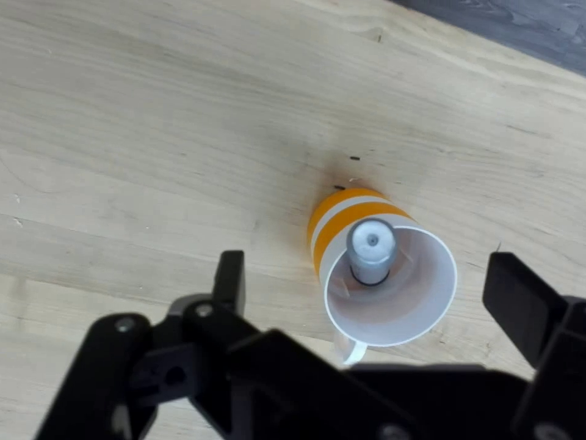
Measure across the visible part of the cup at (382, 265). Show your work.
True size ≈ 10.0 cm
Edges: (356, 187), (409, 341)
Apparent size = √((409 − 356)² + (341 − 187)²) = 163 px
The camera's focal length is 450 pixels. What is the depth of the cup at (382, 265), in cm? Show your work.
Depth = focal length × true size ÷ apparent size = 450 × 10.0 ÷ 163 = 27.6 cm
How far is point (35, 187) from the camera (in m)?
0.280
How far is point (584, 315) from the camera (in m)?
0.115
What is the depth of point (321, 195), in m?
0.303
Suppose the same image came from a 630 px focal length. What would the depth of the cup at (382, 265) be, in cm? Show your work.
Depth = focal length × true size ÷ apparent size = 630 × 10.0 ÷ 163 = 38.7 cm
